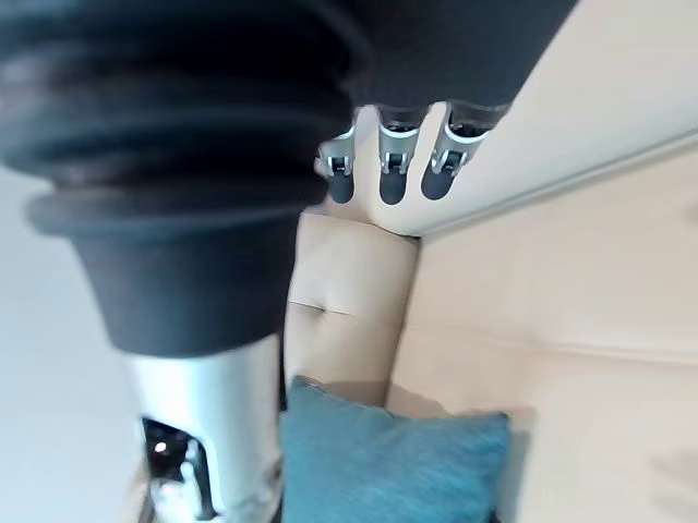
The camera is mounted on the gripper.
- Range to the point at [166, 375]? Roughly is fine.
- around 80 mm
- How far apart are the point at [345, 160] and the point at [70, 60] in real space, point to point? Roughly is fine.
- around 125 mm
- What distance separates the point at [338, 461] from the point at [166, 375]? Roughly is fine.
- around 430 mm
- So how far is the point at [516, 37] from the point at [393, 488]? Roughly is fine.
- around 408 mm
